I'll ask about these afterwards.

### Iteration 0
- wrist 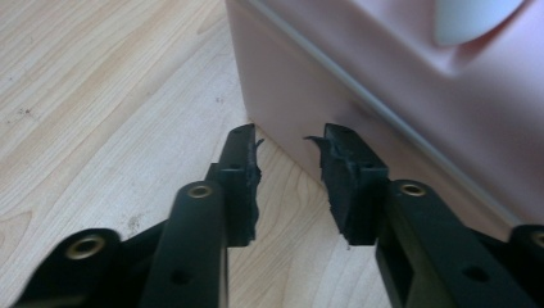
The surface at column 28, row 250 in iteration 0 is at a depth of 18cm.
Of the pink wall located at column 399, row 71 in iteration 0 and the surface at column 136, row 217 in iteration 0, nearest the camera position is the pink wall located at column 399, row 71 in iteration 0.

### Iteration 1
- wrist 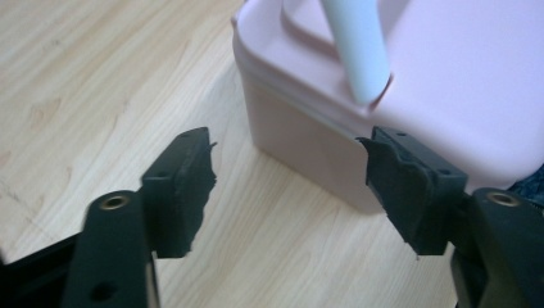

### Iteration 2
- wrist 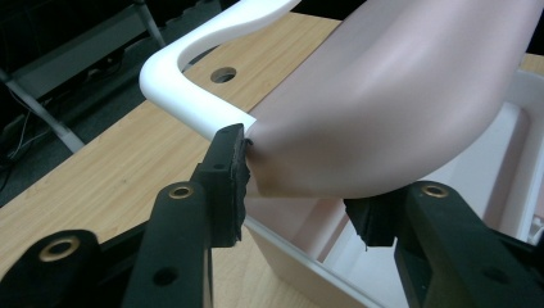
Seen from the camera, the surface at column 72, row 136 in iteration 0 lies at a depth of 20cm.
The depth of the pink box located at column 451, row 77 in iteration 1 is 13cm.
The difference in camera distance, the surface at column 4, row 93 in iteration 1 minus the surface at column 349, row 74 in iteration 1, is 17cm.
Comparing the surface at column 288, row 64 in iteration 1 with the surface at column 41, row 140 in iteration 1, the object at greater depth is the surface at column 41, row 140 in iteration 1.
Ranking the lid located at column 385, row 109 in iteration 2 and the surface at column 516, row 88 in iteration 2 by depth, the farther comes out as the surface at column 516, row 88 in iteration 2.
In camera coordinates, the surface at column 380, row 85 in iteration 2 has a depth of 6cm.
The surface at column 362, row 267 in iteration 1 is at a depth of 24cm.
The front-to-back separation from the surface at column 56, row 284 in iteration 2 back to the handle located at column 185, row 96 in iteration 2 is 9cm.
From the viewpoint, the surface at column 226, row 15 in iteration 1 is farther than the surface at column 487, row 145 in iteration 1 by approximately 20cm.
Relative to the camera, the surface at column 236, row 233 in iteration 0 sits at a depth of 8cm.
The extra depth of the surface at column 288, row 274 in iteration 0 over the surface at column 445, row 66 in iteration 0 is 10cm.
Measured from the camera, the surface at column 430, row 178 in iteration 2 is 20cm away.
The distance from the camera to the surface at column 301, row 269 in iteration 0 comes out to 18cm.
